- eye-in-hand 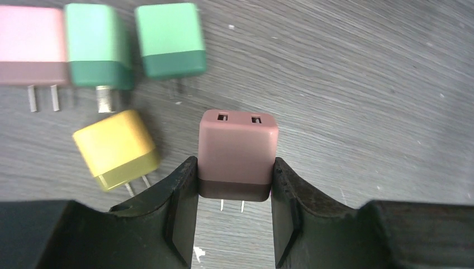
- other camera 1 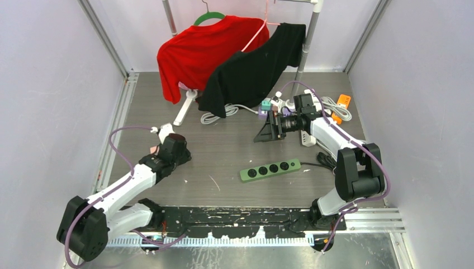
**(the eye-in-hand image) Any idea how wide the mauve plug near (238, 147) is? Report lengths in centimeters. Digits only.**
3.9

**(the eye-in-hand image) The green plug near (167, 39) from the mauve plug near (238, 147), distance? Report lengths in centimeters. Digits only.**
8.7

